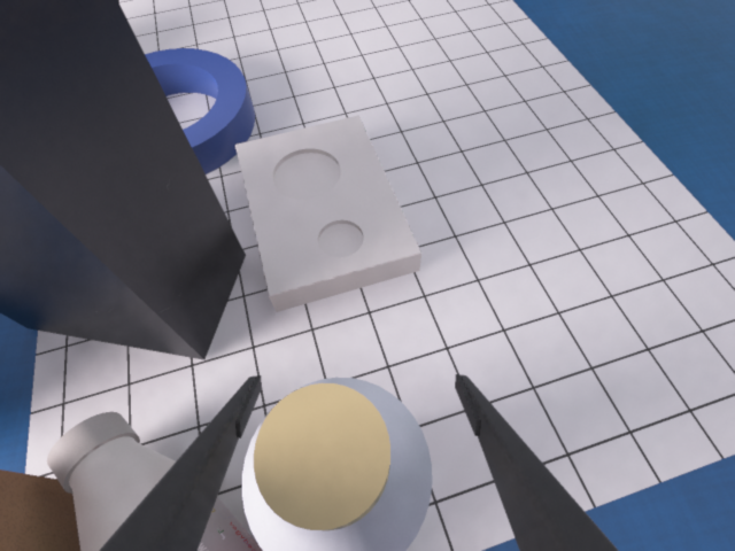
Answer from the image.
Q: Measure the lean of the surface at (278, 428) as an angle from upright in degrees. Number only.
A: 90
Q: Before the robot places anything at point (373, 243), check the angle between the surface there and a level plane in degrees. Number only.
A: 0
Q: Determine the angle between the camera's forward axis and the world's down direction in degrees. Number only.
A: 31
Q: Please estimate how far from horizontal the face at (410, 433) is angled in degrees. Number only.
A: 57
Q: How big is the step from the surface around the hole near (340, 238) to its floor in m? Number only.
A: 0.003
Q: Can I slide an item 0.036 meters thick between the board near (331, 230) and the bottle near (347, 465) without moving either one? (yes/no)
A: yes
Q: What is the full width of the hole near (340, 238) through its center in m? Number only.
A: 0.025
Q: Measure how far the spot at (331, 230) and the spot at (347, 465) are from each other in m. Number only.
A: 0.165
